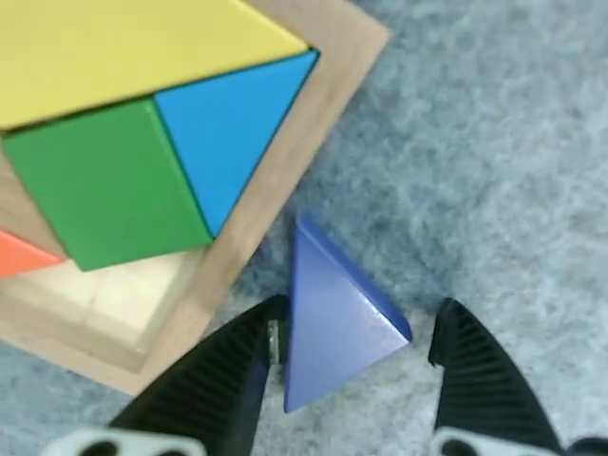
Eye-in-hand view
The depth gap between the spot at pixel (169,93) and the farther spot at pixel (189,287) is 2.3 cm.
The vector from the spot at pixel (206,232) to the spot at pixel (28,40) has a length of 5.2 cm.
The spot at pixel (507,196) sits 10.6 cm from the camera.
